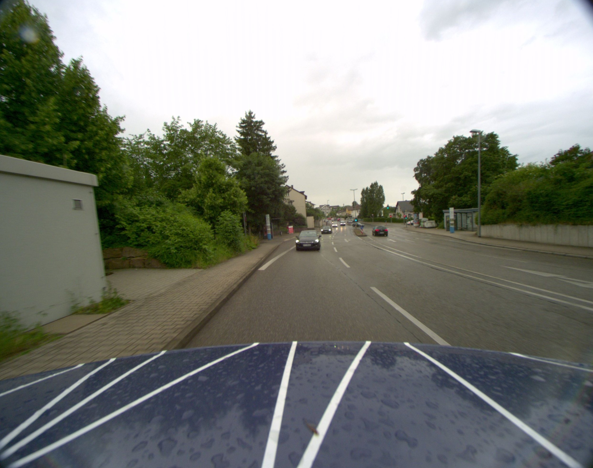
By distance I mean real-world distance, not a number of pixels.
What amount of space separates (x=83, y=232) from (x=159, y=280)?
3.13 meters

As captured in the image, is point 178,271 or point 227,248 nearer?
point 178,271

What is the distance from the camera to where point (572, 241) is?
12.6m

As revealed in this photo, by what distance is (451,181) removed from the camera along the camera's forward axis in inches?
1764

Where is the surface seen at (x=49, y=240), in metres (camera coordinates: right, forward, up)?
(-4.36, 3.80, -0.11)

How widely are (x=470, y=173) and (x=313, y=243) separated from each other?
119ft

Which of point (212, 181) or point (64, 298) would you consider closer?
point (64, 298)

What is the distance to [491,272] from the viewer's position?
25.2 feet

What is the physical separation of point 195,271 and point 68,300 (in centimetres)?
449

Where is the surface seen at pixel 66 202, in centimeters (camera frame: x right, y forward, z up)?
(-443, 414, 60)

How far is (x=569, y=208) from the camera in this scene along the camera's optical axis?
12.8m

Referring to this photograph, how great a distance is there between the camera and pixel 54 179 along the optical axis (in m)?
3.90

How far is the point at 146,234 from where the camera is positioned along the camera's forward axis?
8.99m

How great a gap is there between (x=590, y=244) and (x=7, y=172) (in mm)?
21736

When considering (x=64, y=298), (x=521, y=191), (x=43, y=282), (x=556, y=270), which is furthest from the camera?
(x=521, y=191)

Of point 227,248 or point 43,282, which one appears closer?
point 43,282

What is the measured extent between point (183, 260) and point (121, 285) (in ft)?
7.65

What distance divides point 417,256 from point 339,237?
733 inches

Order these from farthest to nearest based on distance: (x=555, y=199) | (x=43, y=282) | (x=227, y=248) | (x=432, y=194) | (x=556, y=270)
(x=432, y=194) > (x=555, y=199) > (x=227, y=248) > (x=556, y=270) > (x=43, y=282)

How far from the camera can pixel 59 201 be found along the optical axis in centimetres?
402

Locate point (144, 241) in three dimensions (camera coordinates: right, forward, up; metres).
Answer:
(-6.29, 8.93, -0.32)

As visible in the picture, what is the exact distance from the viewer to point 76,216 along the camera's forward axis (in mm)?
4341

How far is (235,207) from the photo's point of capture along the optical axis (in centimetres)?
1522
